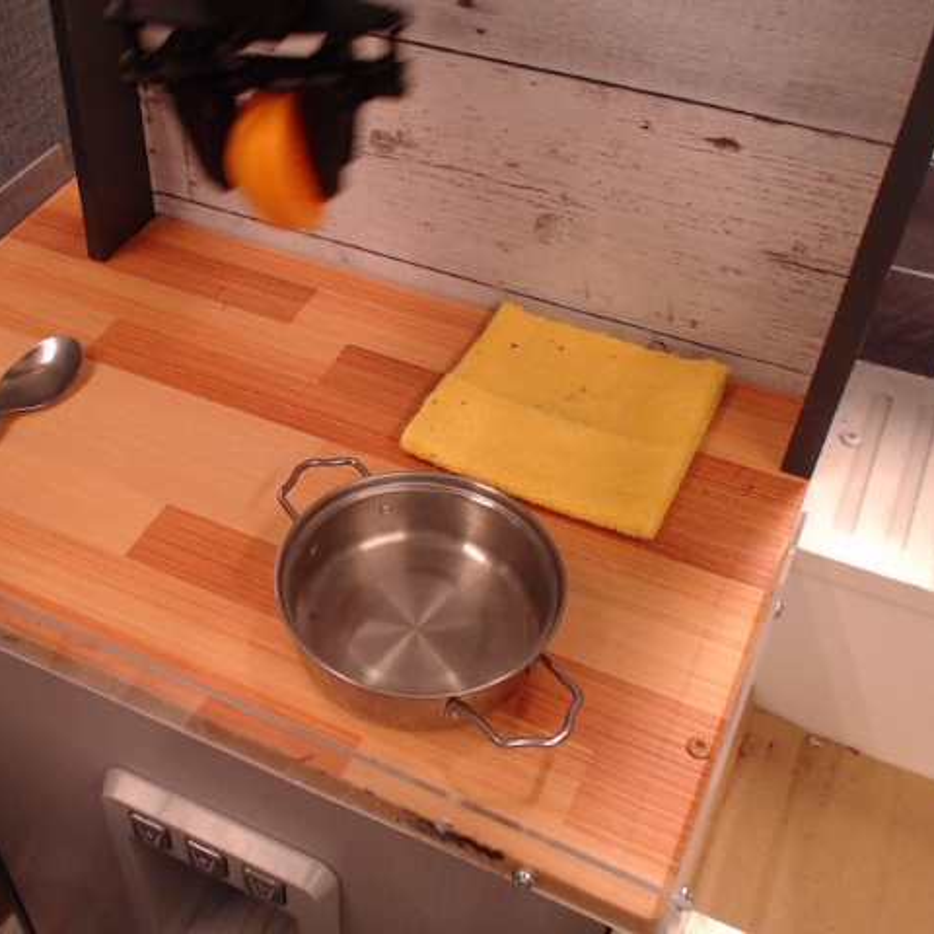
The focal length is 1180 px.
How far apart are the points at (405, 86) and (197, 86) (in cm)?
7.1
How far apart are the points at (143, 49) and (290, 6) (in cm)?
6.1
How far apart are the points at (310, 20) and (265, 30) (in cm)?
1.5
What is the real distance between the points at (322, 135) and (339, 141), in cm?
0.6
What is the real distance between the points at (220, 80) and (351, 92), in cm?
4.8
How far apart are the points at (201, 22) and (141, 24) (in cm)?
2.9
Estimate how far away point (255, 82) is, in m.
0.408
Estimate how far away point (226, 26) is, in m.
0.386
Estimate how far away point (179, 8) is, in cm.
39.6
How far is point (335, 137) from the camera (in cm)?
40.5
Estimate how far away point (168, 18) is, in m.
0.393
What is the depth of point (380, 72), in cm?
39.1
